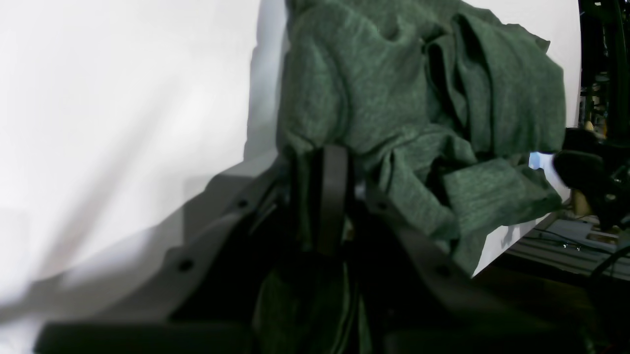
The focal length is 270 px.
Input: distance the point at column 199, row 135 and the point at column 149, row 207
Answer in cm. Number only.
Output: 3.4
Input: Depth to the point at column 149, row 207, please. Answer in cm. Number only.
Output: 10.4
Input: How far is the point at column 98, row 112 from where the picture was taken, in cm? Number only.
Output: 9.2
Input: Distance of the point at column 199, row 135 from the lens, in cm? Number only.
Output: 11.2
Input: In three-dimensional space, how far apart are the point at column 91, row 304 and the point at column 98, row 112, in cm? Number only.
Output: 6.9
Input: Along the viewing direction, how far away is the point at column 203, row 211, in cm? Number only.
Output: 11.6
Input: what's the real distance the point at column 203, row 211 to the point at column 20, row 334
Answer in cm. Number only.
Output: 6.8
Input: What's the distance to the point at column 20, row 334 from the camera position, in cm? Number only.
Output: 8.5
